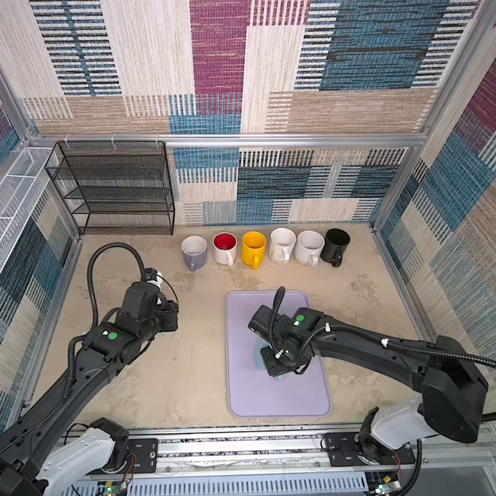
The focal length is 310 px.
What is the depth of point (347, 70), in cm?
83.2
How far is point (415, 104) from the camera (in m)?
0.913
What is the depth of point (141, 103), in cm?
88.9
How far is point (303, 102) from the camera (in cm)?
90.0
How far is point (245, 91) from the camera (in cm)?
87.3
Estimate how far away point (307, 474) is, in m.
0.734
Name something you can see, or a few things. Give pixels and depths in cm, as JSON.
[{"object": "yellow mug", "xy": [254, 242], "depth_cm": 109.2}, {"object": "white tall mug", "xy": [283, 239], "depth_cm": 107.8}, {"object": "black mug", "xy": [336, 239], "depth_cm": 107.0}, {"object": "white mug dark rim", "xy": [225, 243], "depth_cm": 110.9}, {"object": "white speckled mug", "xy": [310, 243], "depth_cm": 111.1}, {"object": "purple mug", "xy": [194, 247], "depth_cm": 109.7}]
